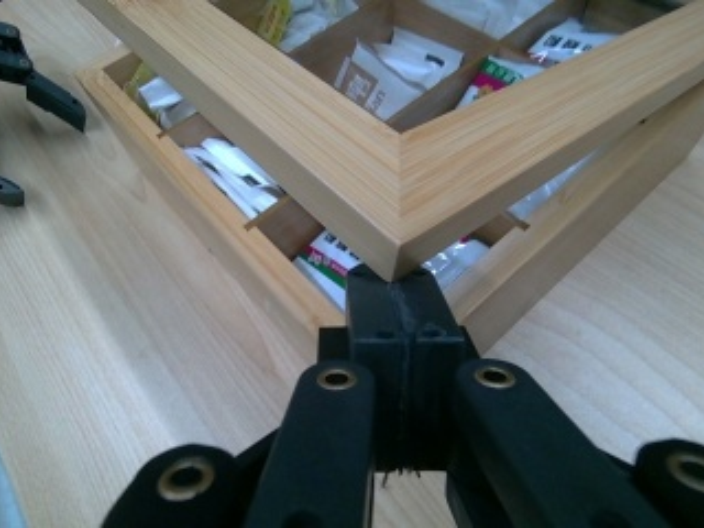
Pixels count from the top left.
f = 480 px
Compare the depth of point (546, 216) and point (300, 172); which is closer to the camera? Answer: Point (300, 172)
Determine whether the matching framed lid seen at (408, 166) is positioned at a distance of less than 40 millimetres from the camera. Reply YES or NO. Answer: NO
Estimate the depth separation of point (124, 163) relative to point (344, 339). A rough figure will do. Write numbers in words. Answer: Two hundred nineteen millimetres
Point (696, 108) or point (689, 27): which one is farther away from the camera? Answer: Point (696, 108)
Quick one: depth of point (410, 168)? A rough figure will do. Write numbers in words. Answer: Ninety-six millimetres
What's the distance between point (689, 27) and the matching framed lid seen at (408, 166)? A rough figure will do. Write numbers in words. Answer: One hundred thirty-eight millimetres
